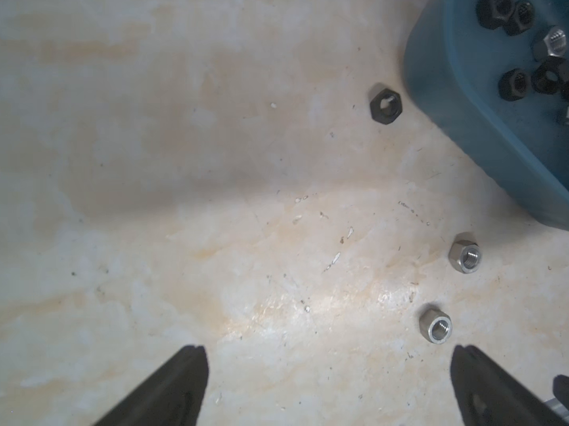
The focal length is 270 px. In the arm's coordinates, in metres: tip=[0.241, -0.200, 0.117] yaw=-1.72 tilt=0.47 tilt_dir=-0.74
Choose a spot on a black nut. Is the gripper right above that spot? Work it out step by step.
Black nut: at (495, 2)
Where the gripper would land: (281, 262)
Gap right in the picture: about 0.171 m
Gap up in the picture: about 0.187 m
Picture right, in the arm's axes = (cos(yaw), sin(yaw)) = (cos(-1.72), sin(-1.72)) = (-0.149, -0.989)
Picture up, in the arm's axes = (-sin(yaw), cos(yaw)) = (0.989, -0.149)
Move = gap right * picture right + gap up * picture up = 0.171 * (-0.149, -0.989) + 0.187 * (0.989, -0.149) = (0.159, -0.197) m
Goal = tip + move = (0.241, -0.200) + (0.159, -0.197) = (0.400, -0.397) m
Length of the move = sqrt(0.159^2 + (-0.197)^2) = 0.253 m
Lined up (within 0.02 m)? 0.253 >= 0.02, so no
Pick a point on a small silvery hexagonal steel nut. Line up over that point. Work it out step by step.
Small silvery hexagonal steel nut: at (464, 251)
Where the gripper would land: (281, 262)
Gap right in the picture: about 0.150 m
Gap up in the picture: about -0.001 m
Picture right, in the arm's axes = (cos(yaw), sin(yaw)) = (cos(-1.72), sin(-1.72)) = (-0.149, -0.989)
Picture up, in the arm's axes = (-sin(yaw), cos(yaw)) = (0.989, -0.149)
Move = gap right * picture right + gap up * picture up = 0.150 * (-0.149, -0.989) + (-0.001) * (0.989, -0.149) = (-0.023, -0.148) m
Goal = tip + move = (0.241, -0.200) + (-0.023, -0.148) = (0.218, -0.348) m
Length of the move = sqrt((-0.023)^2 + (-0.148)^2) = 0.150 m
Lined up already (within 0.02 m)? 0.150 >= 0.02, so no
